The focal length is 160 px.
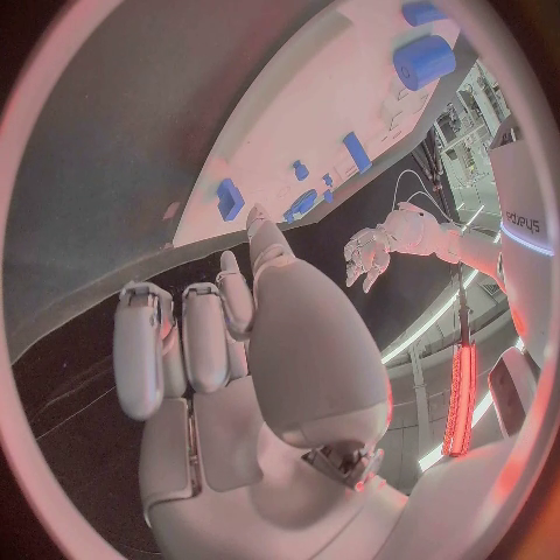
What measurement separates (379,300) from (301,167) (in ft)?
4.428

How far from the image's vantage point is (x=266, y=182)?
6.68 inches

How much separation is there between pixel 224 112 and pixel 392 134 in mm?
304

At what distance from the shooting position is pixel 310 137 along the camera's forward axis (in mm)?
114

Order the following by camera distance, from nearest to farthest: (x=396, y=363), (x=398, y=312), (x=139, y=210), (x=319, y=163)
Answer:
1. (x=139, y=210)
2. (x=319, y=163)
3. (x=398, y=312)
4. (x=396, y=363)

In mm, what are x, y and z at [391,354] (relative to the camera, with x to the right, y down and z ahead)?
(1837, 942, 1957)

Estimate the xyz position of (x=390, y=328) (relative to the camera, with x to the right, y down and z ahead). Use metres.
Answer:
(1.042, 0.355, 1.162)

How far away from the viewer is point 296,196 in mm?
272

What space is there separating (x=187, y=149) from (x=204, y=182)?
0.031 meters

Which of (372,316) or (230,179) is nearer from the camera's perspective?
(230,179)

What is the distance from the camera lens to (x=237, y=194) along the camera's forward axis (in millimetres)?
124

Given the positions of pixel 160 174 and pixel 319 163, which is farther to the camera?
pixel 319 163

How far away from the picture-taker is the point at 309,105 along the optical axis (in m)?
0.079

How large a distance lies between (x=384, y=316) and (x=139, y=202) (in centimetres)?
154.1

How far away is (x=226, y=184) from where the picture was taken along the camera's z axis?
12.1cm

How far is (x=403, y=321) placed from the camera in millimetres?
1116

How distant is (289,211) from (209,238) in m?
0.174

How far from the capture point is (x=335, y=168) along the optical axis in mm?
240

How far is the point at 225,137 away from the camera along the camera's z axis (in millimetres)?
84

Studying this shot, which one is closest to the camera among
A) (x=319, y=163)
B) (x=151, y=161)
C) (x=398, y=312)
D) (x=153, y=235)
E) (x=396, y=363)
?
(x=151, y=161)

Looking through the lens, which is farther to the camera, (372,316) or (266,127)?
(372,316)

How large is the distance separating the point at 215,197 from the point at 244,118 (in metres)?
0.075

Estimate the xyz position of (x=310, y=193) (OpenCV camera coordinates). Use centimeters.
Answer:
(7.1, -13.4, 28.3)
